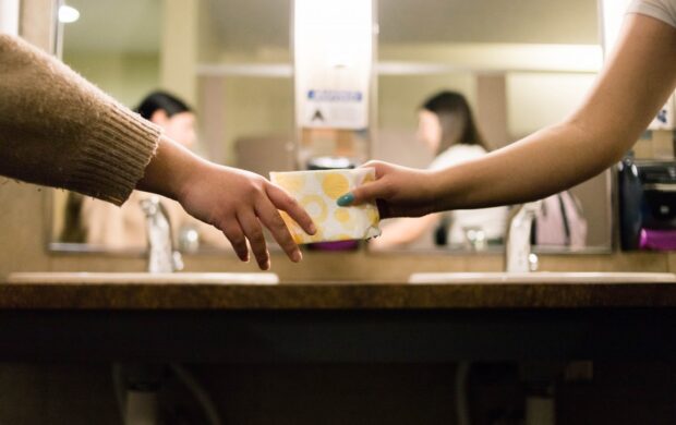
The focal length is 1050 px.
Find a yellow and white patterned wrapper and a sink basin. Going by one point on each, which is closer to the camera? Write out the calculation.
Yellow and white patterned wrapper: pixel (326, 205), depth ≈ 115.2 cm
Sink basin: pixel (145, 277), depth ≈ 165.9 cm
Depths: 115.2 < 165.9
Answer: yellow and white patterned wrapper
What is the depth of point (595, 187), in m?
2.057
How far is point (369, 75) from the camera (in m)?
2.030
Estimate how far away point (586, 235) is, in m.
2.029
